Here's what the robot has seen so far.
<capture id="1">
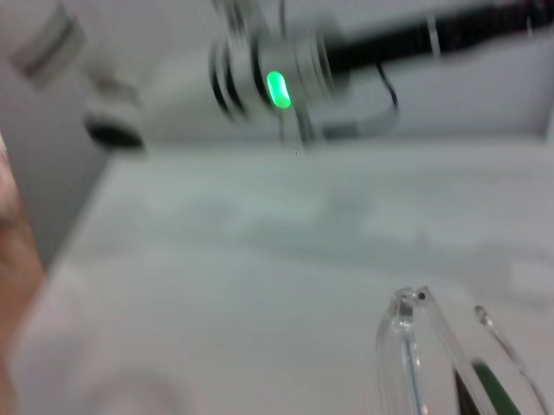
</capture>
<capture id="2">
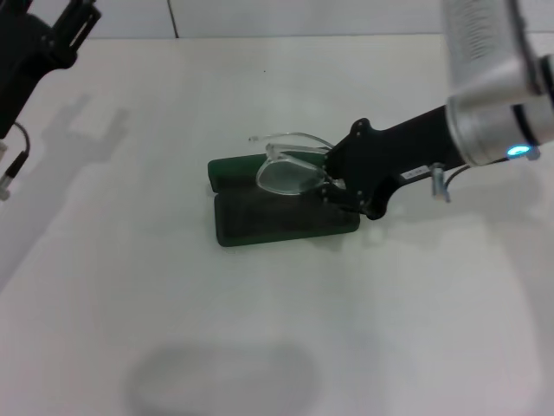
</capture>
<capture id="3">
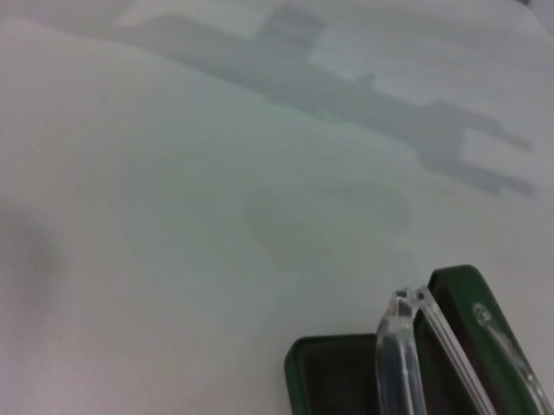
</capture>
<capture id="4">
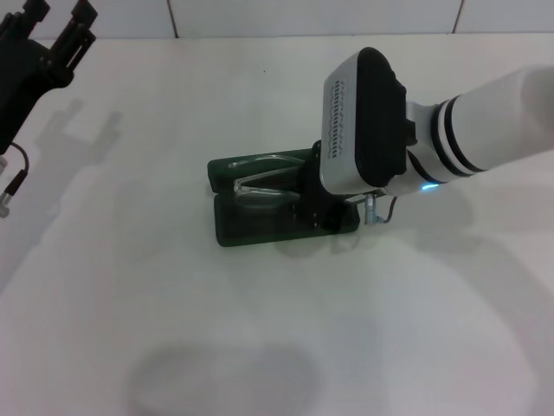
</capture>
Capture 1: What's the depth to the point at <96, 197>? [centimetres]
55.6 cm

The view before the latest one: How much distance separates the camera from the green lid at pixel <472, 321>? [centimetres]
20.0 cm

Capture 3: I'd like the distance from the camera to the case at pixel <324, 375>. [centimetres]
23.8 cm

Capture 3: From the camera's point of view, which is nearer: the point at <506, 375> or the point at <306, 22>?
the point at <506, 375>

